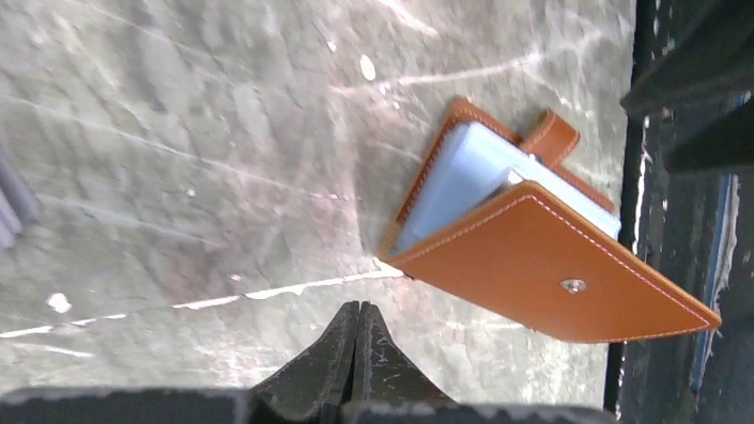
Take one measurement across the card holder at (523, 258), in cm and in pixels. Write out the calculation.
Physical size: about 12.5 cm
Edge pixels: (417, 177), (714, 327)
Size in pixels = sqrt((714 - 417)^2 + (327 - 177)^2) = 333 px
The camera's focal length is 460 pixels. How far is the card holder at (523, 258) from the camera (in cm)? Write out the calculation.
Distance from the camera = focal length * physical size / size in pixels = 460 * 12.5 / 333 = 17.3 cm
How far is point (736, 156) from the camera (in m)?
0.18
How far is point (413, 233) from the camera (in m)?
0.19
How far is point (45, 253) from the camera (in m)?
0.16
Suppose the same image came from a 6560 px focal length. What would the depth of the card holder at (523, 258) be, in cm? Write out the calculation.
Distance from the camera = focal length * physical size / size in pixels = 6560 * 12.5 / 333 = 246.2 cm
